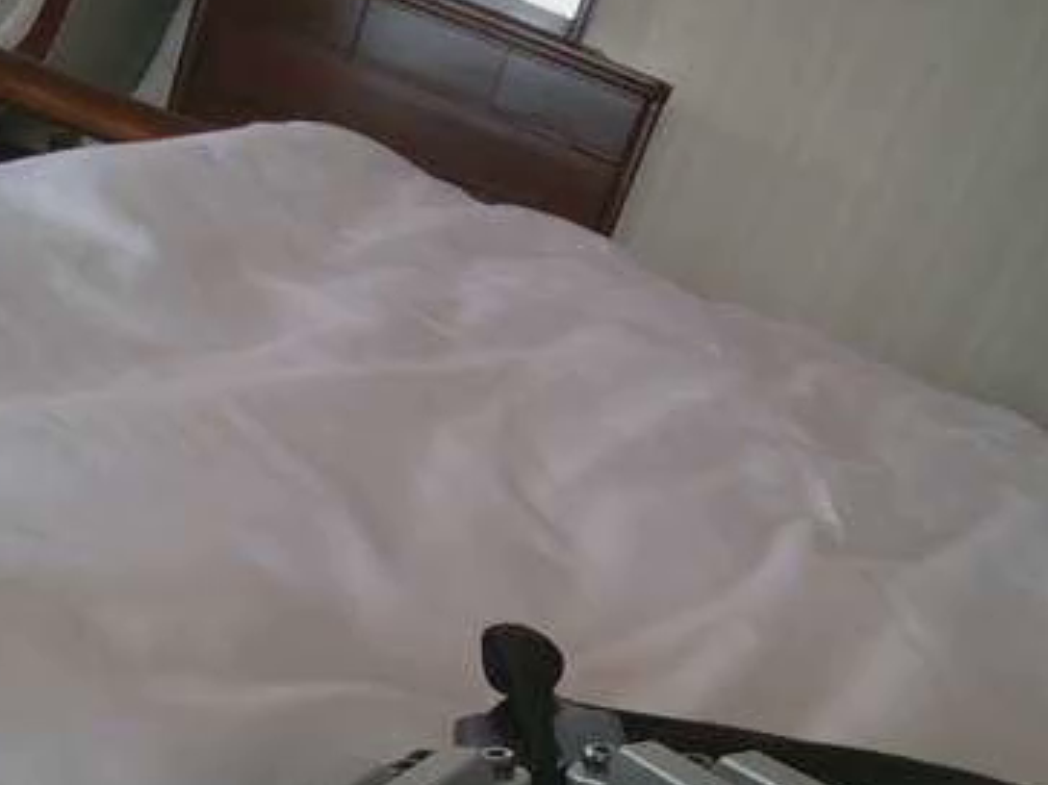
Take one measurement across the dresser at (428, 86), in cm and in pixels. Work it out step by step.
Actual span ≈ 114.7 cm
Opposite edges: (194, 11), (642, 156)
Apparent span = √((642 - 194)² + (156 - 11)²) = 471 px
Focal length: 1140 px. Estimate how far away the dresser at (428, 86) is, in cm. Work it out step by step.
Distance from the camera = focal length · actual span / apparent span = 1140 · 114.7 / 471 = 277.6 cm
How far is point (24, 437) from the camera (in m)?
0.32
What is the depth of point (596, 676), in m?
0.36
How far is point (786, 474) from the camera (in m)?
0.63
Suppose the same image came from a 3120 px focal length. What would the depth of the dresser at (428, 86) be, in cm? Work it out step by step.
Distance from the camera = focal length · actual span / apparent span = 3120 · 114.7 / 471 = 759.8 cm
